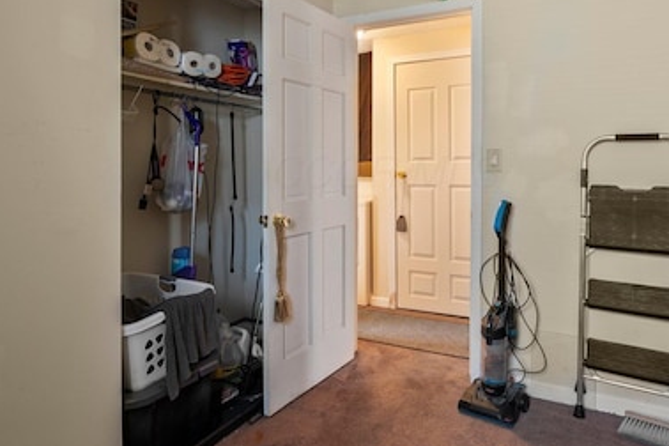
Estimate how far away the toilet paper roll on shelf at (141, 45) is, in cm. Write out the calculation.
Endpoints: (122, 46), (159, 46)
Physical size ≈ 16.0 cm
Size in pixels = 159 - 122 = 37 px
Focal length ≈ 450 px
Distance from the camera = focal length · physical size / size in pixels = 450 · 16.0 / 37 = 194.6 cm
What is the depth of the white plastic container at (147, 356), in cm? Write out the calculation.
Endpoints: (143, 318), (144, 389)
Physical size ≈ 27.1 cm
Size in pixels = √((144 - 143)² + (389 - 318)²) = 71 px
Distance from the camera = focal length · physical size / size in pixels = 450 · 27.1 / 71 = 171.8 cm
